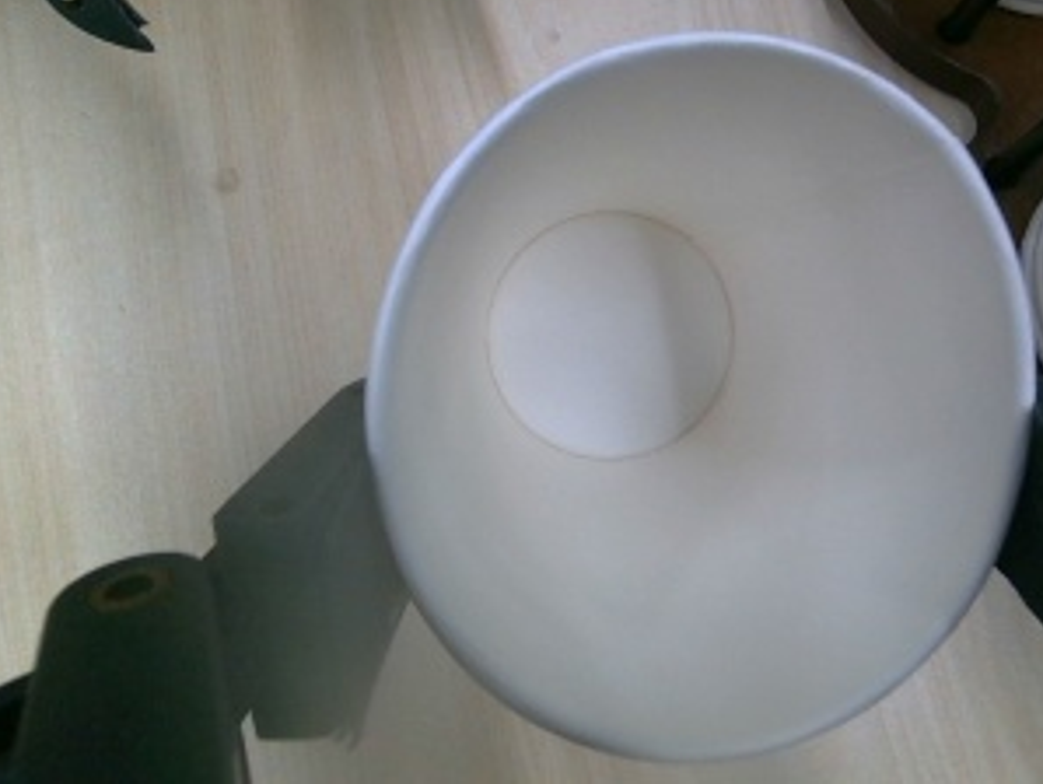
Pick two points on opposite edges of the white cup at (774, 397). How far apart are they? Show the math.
Real size ≈ 6.9 cm
Edge pixels: (369, 397), (1030, 397)
Size in the image = 1030 − 369 = 661 px
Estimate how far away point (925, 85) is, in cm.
19.5
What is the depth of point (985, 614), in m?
0.17
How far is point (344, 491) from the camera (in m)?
0.07
